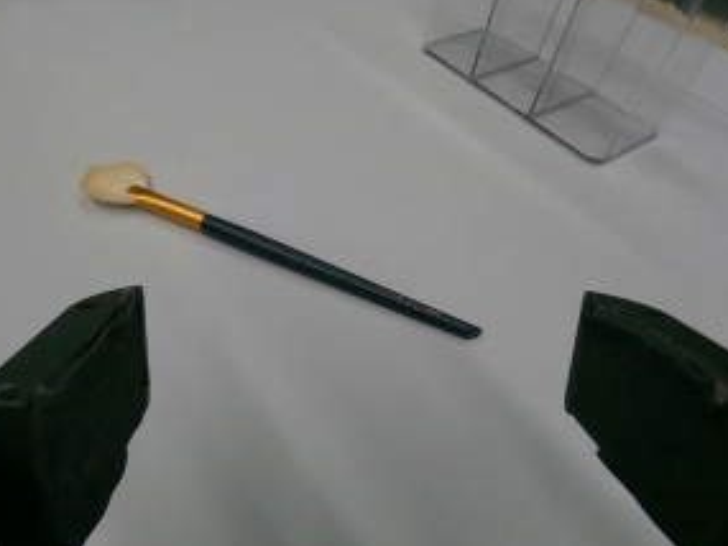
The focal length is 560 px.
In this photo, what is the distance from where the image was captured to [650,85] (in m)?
0.246

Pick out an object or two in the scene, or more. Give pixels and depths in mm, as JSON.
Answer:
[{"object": "dark handle", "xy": [325, 274], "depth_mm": 200}]

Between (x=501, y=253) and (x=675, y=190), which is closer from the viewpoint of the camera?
(x=501, y=253)

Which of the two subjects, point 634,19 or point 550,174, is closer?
point 634,19

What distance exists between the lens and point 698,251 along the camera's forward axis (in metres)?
0.243

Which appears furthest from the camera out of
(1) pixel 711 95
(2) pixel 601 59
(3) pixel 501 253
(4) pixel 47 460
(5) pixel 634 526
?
(1) pixel 711 95

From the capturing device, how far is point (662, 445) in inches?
3.16

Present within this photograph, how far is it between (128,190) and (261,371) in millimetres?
94

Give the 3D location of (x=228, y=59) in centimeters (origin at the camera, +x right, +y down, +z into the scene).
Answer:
(-7.5, -11.7, 29.9)

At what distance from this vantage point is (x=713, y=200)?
0.880ft

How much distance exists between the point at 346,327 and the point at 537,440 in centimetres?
6.9

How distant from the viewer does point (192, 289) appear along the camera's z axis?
0.632ft

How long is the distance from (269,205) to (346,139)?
6.0 centimetres

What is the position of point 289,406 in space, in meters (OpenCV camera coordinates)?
(-0.023, 0.041, 0.169)

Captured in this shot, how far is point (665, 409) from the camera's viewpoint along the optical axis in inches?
3.13

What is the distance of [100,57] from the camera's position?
285 millimetres

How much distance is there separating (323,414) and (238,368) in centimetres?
3.1

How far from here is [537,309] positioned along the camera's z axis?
0.684ft
